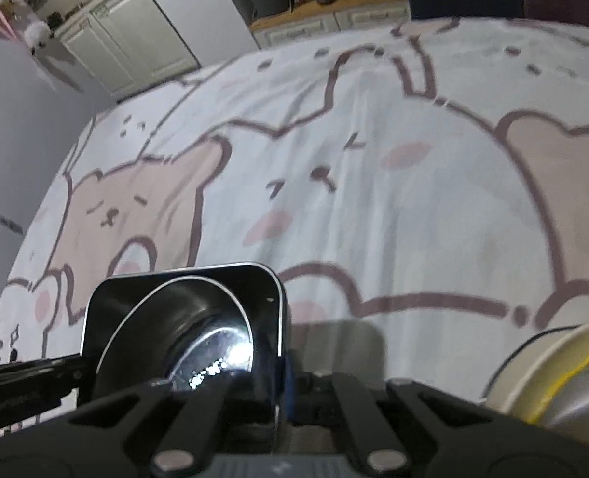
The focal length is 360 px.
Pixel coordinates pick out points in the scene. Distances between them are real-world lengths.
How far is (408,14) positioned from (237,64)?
5.412ft

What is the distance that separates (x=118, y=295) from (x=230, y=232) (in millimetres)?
158

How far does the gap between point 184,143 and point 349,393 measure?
1.434 feet

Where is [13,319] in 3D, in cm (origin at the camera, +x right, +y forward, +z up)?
(-43.9, 42.1, -11.4)

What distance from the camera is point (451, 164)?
0.289 meters

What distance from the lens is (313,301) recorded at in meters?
0.268

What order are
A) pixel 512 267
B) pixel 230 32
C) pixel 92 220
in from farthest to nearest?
pixel 230 32 → pixel 92 220 → pixel 512 267

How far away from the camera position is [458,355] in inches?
8.25

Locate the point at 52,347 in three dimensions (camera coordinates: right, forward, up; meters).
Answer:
(-0.301, 0.355, -0.128)

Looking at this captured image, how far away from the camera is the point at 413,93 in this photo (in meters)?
0.351

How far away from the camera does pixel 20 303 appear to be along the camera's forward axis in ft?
1.427

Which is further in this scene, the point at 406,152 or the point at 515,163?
the point at 406,152

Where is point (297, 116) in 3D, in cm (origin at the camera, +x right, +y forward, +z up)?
(0.5, 39.3, 14.1)

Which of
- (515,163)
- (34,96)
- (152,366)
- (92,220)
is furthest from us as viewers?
(34,96)

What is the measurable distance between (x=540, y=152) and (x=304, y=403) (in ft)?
1.002

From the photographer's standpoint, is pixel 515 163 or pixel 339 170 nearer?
pixel 515 163

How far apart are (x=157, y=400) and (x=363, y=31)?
0.522 m

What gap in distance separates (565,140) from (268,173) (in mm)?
300

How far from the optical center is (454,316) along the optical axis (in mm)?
224

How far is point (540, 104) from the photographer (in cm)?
28.8

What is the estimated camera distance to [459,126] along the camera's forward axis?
0.307m

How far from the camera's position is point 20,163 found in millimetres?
772
